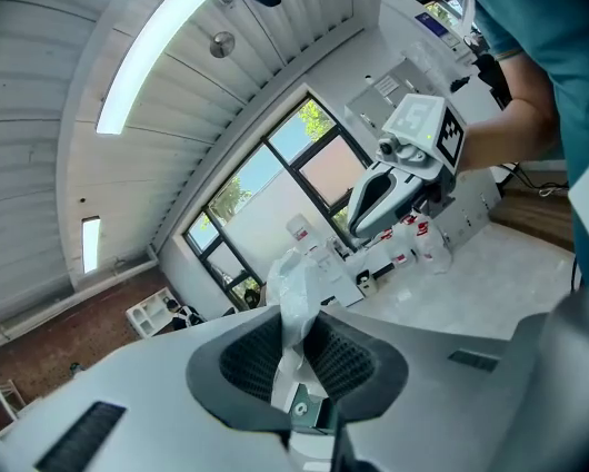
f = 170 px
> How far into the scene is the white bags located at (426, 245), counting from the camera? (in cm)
153.5 cm.
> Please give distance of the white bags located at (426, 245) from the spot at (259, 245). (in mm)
2667 mm.
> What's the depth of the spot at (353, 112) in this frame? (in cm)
149.0 cm.
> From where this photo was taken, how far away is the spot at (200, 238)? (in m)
3.638 m.
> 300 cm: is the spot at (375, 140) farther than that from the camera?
Nope.
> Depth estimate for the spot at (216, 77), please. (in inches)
52.2 in.
